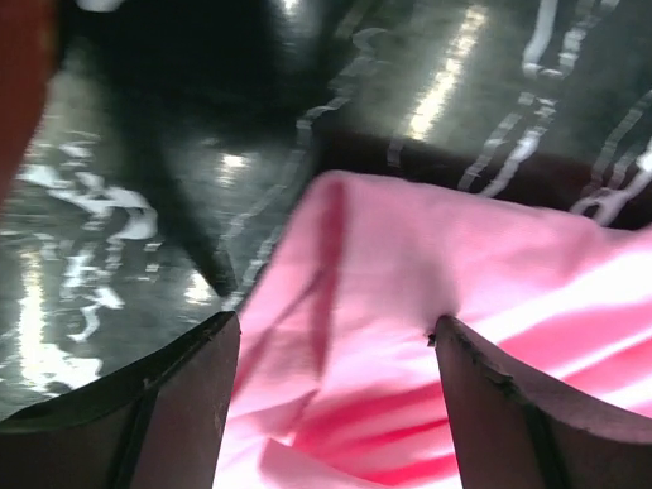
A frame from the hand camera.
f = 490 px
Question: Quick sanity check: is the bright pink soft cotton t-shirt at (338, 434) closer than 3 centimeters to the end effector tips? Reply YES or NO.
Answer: NO

